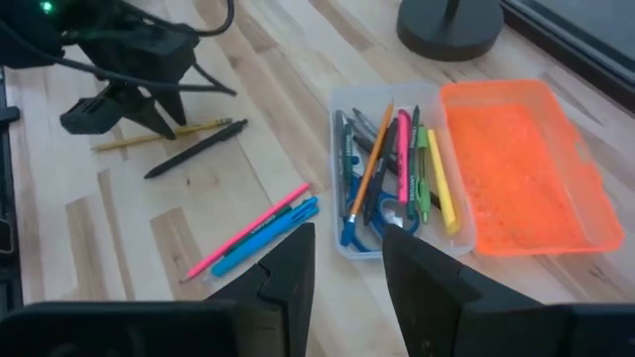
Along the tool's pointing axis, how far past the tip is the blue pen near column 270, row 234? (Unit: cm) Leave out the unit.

20.4

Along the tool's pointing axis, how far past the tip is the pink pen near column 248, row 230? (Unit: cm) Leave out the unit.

21.3

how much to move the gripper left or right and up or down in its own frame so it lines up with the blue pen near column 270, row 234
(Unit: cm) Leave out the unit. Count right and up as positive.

[-6.2, -11.8]

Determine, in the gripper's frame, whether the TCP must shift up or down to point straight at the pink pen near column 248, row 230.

down

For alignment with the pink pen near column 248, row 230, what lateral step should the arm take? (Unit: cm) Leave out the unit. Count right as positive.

-8.7

